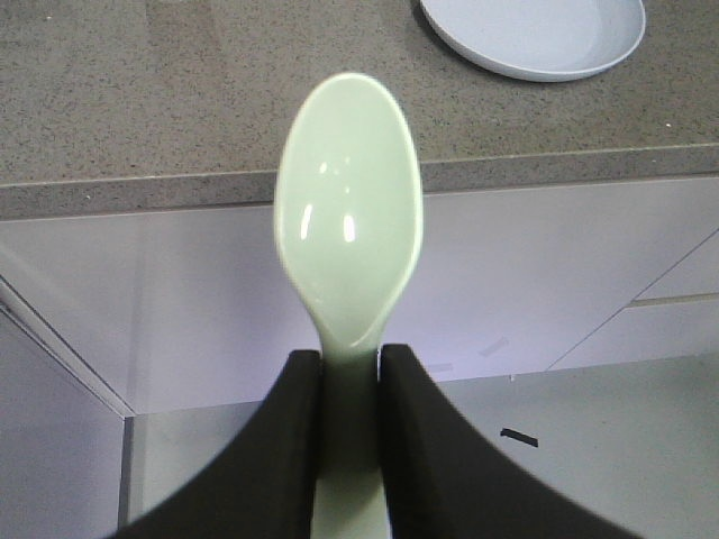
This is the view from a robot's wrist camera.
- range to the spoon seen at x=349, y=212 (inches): 4.9
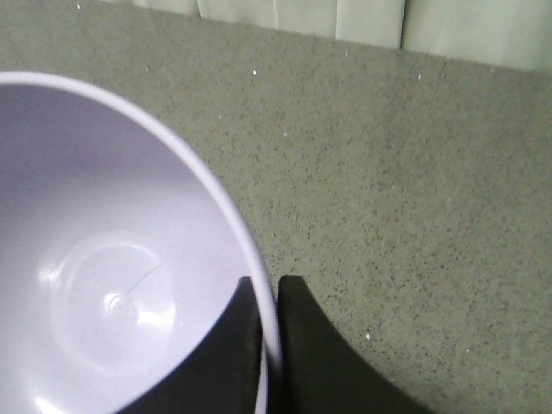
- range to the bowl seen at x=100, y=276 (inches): 6.3
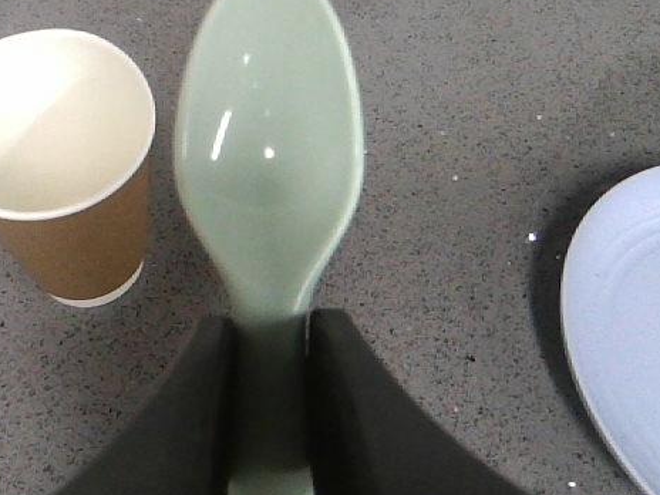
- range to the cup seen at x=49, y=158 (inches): 12.6
